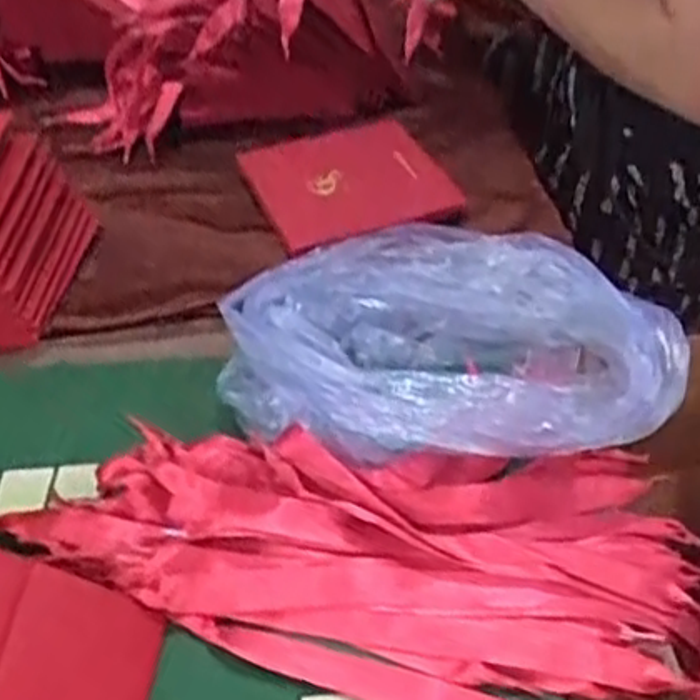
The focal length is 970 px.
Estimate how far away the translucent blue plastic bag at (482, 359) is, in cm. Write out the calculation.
Edge pixels: (222, 368), (690, 350)
Actual size ~ 28.1 cm
Size in pixels = sqrt((690 - 222)**2 + (368 - 350)**2) = 468 px
Distance from the camera = focal length * actual size / size in pixels = 970 * 28.1 / 468 = 58.2 cm
